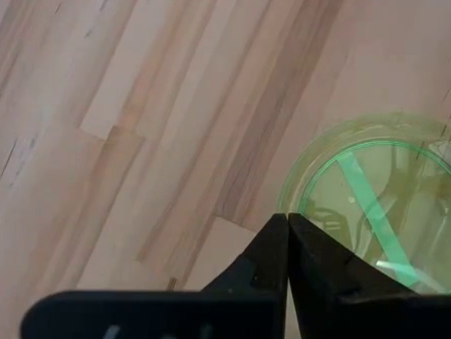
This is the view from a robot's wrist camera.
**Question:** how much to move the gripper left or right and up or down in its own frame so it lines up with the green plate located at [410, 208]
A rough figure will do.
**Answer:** The gripper should go 9 cm to the right and 4 cm down.

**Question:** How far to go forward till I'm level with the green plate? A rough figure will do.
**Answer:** Roughly 11 cm ahead of the tips.

